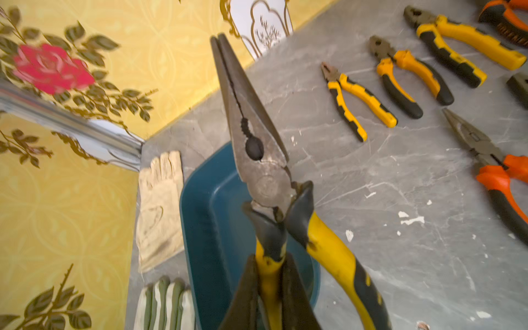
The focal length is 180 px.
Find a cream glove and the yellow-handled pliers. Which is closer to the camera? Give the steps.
Cream glove: pixel (158, 229), depth ≈ 39.7 cm
Yellow-handled pliers: pixel (431, 25), depth ≈ 27.7 cm
Depths: 27.7 < 39.7
Answer: yellow-handled pliers
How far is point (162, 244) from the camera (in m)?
0.377
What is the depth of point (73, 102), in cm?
46.2
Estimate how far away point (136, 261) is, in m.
0.402
